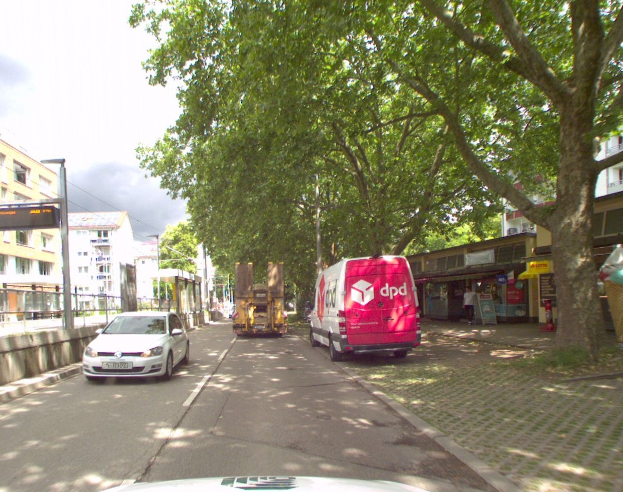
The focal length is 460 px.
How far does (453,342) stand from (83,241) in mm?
66341

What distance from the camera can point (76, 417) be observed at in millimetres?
5724

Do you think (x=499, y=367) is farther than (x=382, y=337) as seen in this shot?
No

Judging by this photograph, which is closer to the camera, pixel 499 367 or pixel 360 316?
pixel 499 367

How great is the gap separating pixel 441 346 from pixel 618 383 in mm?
6847

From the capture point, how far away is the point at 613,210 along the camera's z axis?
618 inches

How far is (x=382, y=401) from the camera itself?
691 centimetres

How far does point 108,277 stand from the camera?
205 feet

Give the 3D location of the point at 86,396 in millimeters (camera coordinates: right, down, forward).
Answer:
(-3854, 2530, 7129)

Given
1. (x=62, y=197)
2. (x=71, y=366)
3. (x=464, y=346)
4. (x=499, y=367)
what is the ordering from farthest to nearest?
(x=464, y=346) → (x=62, y=197) → (x=71, y=366) → (x=499, y=367)

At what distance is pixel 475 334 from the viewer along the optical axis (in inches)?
674

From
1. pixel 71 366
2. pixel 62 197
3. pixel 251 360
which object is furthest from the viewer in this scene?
pixel 251 360

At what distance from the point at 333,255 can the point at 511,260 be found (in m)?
11.9

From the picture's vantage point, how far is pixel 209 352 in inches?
575

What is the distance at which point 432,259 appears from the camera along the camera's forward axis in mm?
29589

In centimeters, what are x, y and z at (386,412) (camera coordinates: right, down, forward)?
(103, 234, 641)

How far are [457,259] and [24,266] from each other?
35.8m

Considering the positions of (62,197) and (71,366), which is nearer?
(71,366)

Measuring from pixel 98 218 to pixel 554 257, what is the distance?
240 ft

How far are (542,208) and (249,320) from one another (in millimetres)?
13211

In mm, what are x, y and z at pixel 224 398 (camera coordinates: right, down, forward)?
(-1431, 2464, 7118)

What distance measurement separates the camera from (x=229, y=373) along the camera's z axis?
9927 millimetres

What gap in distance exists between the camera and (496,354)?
11.8 m
